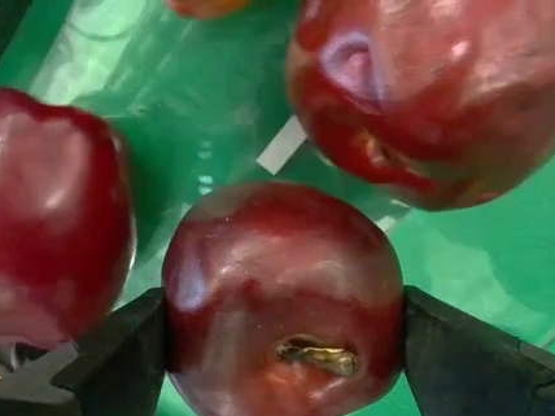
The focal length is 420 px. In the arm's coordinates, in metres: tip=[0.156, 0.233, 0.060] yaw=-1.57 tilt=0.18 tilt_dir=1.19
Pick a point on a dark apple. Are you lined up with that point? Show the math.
Dark apple: at (283, 279)
Where the gripper would land: (285, 310)
Offset right in the picture ≈ 0.000 m
Offset up in the picture ≈ 0.017 m
Picture right, in the arm's axes = (cos(yaw), sin(yaw)) = (cos(-1.57), sin(-1.57)) = (0.001, -1.000)
Picture up, in the arm's axes = (-sin(yaw), cos(yaw)) = (1.000, 0.001)
Move = offset right · picture right + offset up · picture up = 0.000 · (0.001, -1.000) + 0.017 · (1.000, 0.001) = (0.017, 0.000) m
Goal = tip + move = (0.156, 0.233) + (0.017, 0.000) = (0.173, 0.233) m
Length of the move = √(0.017² + 0.000²) = 0.017 m
Lined up (within 0.02 m)? 0.017 < 0.02, so yes
